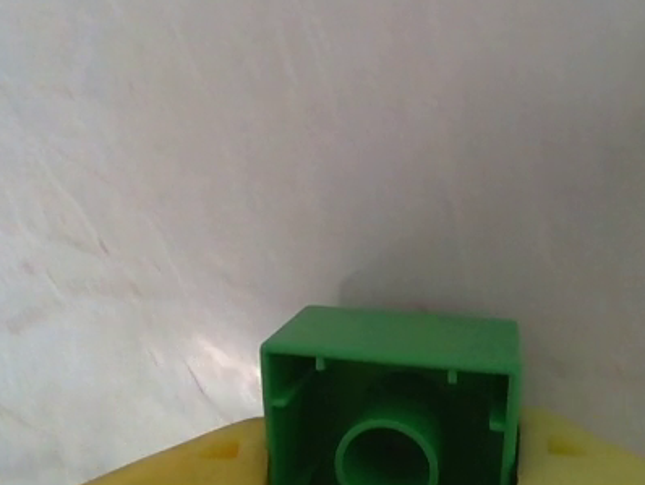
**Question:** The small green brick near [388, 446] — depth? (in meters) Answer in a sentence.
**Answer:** The small green brick near [388, 446] has a depth from the camera of 0.086 m.

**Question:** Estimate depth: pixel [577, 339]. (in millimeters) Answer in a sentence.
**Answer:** Pixel [577, 339] is at a depth of 91 mm.

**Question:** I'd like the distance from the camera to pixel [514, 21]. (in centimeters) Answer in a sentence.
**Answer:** In camera coordinates, pixel [514, 21] has a depth of 8.6 cm.

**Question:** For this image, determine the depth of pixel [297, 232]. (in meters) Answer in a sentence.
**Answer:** Pixel [297, 232] lies at roughly 0.102 m from the camera.

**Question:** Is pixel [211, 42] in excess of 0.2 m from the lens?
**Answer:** nope

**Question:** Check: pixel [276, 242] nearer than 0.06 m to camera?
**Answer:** nope

